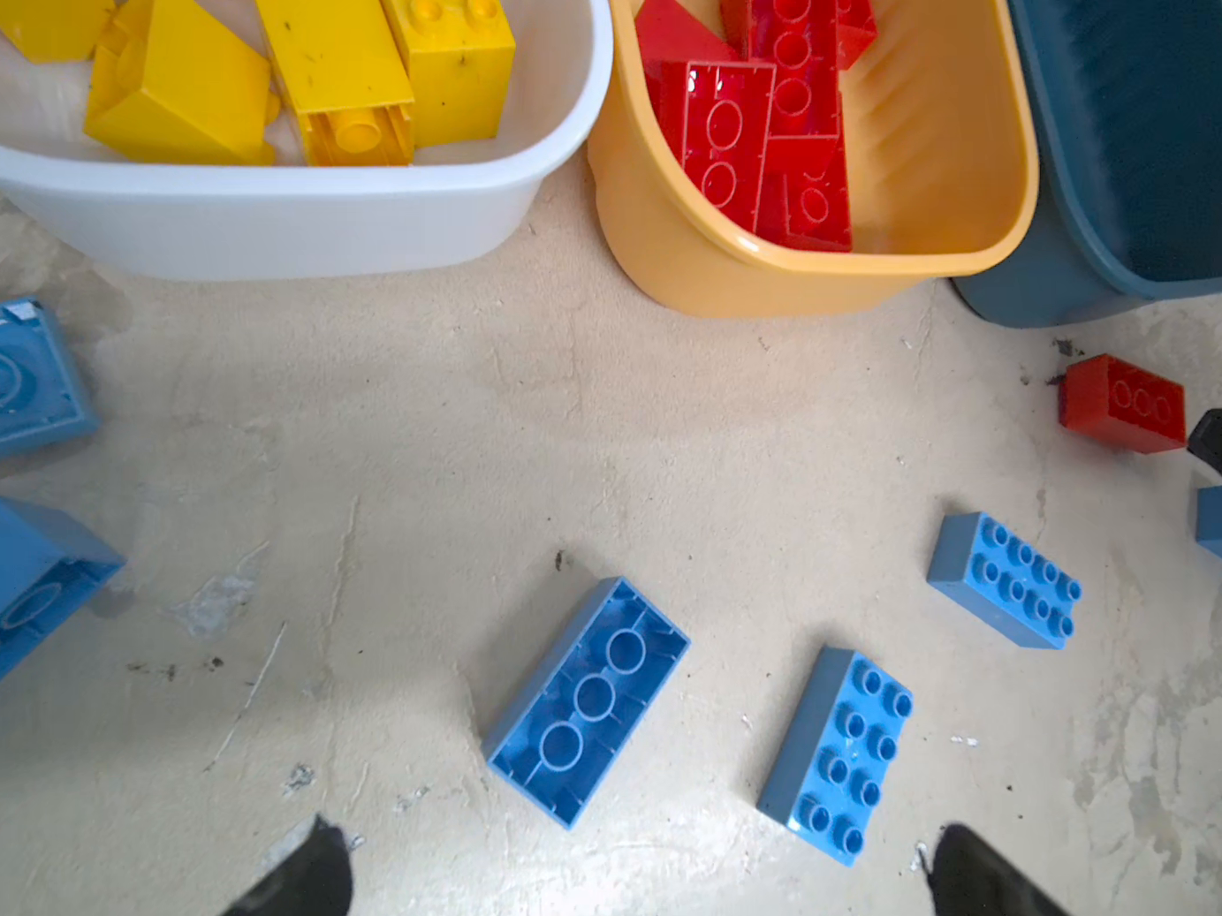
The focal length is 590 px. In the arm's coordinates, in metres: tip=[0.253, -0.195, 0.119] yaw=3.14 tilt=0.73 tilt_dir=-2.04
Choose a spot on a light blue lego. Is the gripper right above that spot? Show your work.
Light blue lego: at (553, 745)
Going straight down, the gripper lands at: (539, 750)
Error right in the picture ≈ 0.005 m
Error up in the picture ≈ 0.001 m
Picture right, in the arm's axes = (cos(yaw), sin(yaw)) = (cos(3.14), sin(3.14)) = (-1.000, 0.002)
Picture up, in the arm's axes = (-sin(yaw), cos(yaw)) = (-0.002, -1.000)
Move = error right * picture right + error up * picture up = 0.005 * (-1.000, 0.002) + 0.001 * (-0.002, -1.000) = (-0.005, -0.001) m
Goal = tip + move = (0.253, -0.195) + (-0.005, -0.001) = (0.248, -0.196) m
Distance to move = sqrt((-0.005)^2 + (-0.001)^2) = 0.005 m
Lined up (within 0.02 m)? 0.005 < 0.02, so yes
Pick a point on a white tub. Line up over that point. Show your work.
White tub: at (447, 215)
Going straight down, the gripper lands at: (539, 750)
Error right in the picture ≈ -0.033 m
Error up in the picture ≈ 0.129 m
Picture right, in the arm's axes = (cos(yaw), sin(yaw)) = (cos(3.14), sin(3.14)) = (-1.000, 0.002)
Picture up, in the arm's axes = (-sin(yaw), cos(yaw)) = (-0.002, -1.000)
Move = error right * picture right + error up * picture up = -0.033 * (-1.000, 0.002) + 0.129 * (-0.002, -1.000) = (0.033, -0.129) m
Goal = tip + move = (0.253, -0.195) + (0.033, -0.129) = (0.286, -0.324) m
Distance to move = sqrt(0.033^2 + (-0.129)^2) = 0.133 m
Already lined up (within 0.02 m)? 0.133 >= 0.02, so no
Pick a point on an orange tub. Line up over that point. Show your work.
Orange tub: at (942, 148)
Going straight down, the gripper lands at: (539, 750)
Error right in the picture ≈ 0.157 m
Error up in the picture ≈ 0.213 m
Picture right, in the arm's axes = (cos(yaw), sin(yaw)) = (cos(3.14), sin(3.14)) = (-1.000, 0.002)
Picture up, in the arm's axes = (-sin(yaw), cos(yaw)) = (-0.002, -1.000)
Move = error right * picture right + error up * picture up = 0.157 * (-1.000, 0.002) + 0.213 * (-0.002, -1.000) = (-0.157, -0.213) m
Goal = tip + move = (0.253, -0.195) + (-0.157, -0.213) = (0.096, -0.408) m
Distance to move = sqrt((-0.157)^2 + (-0.213)^2) = 0.265 m
Already lined up (within 0.02 m)? 0.265 >= 0.02, so no
